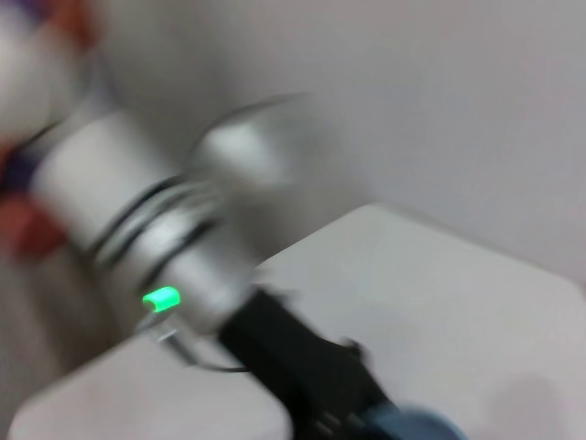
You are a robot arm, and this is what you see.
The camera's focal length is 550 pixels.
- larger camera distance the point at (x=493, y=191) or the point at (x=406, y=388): the point at (x=493, y=191)
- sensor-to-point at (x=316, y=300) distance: 689 millimetres
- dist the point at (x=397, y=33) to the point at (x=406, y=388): 371 millimetres
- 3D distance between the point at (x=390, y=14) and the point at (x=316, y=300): 342 millimetres
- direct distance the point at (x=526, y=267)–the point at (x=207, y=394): 372 millimetres
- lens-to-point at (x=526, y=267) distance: 600 millimetres
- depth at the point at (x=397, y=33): 609 millimetres
